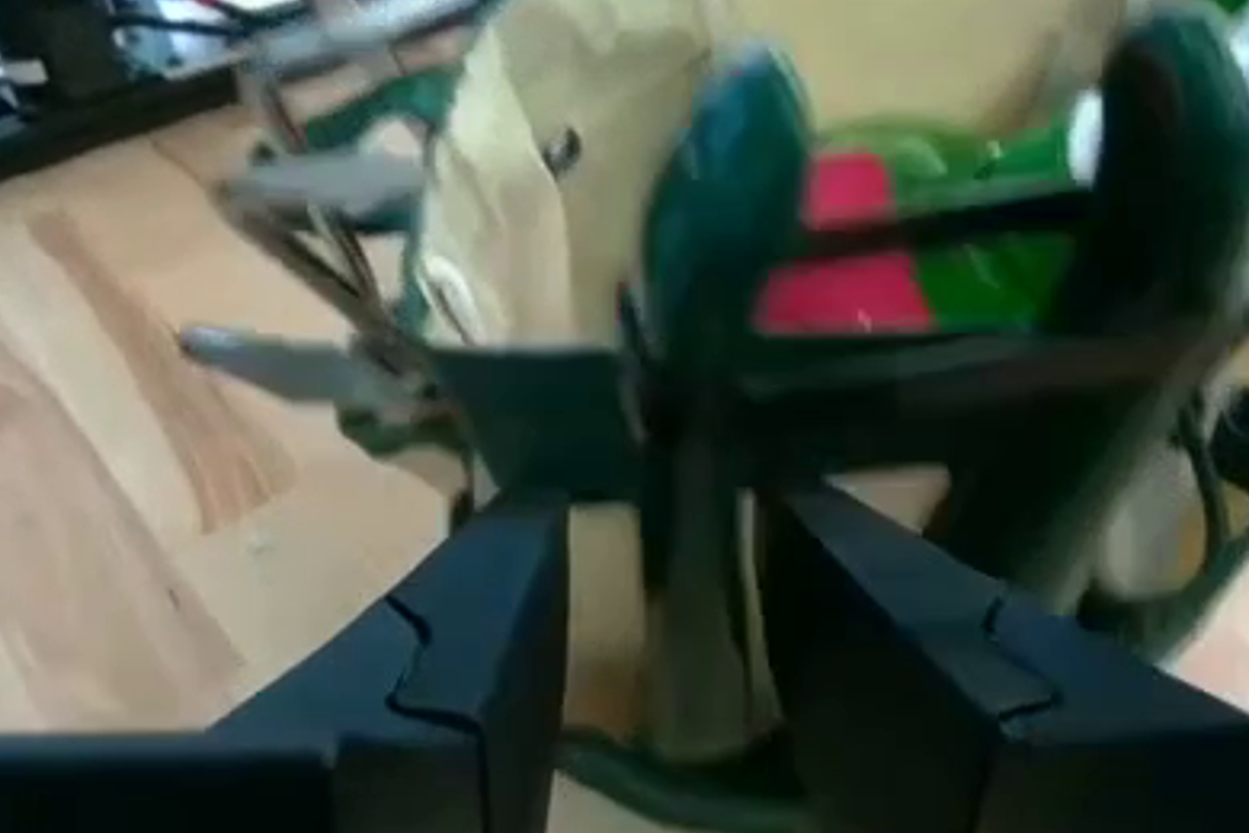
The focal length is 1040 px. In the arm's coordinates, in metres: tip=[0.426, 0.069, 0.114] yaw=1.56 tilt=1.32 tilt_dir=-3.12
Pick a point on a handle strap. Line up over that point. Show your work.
Handle strap: at (693, 462)
Where the gripper would land: below the picture
Error right in the picture ≈ 0.001 m
Error up in the picture ≈ -0.017 m, ignoring height (the point only appears above the landing spot because of the viewpoint)
Picture right, in the arm's axes = (cos(yaw), sin(yaw)) = (cos(1.56), sin(1.56)) = (0.011, 1.000)
Picture up, in the arm's axes = (-sin(yaw), cos(yaw)) = (-1.000, 0.011)
Move = error right * picture right + error up * picture up = 0.001 * (0.011, 1.000) + (-0.017) * (-1.000, 0.011) = (0.017, 0.001) m
Target = tip + move = (0.426, 0.069) + (0.017, 0.001) = (0.443, 0.070) m
Length of the move = sqrt(0.017^2 + 0.001^2) = 0.017 m
Lined up to begin with (within 0.02 m)? 0.017 < 0.02, so yes
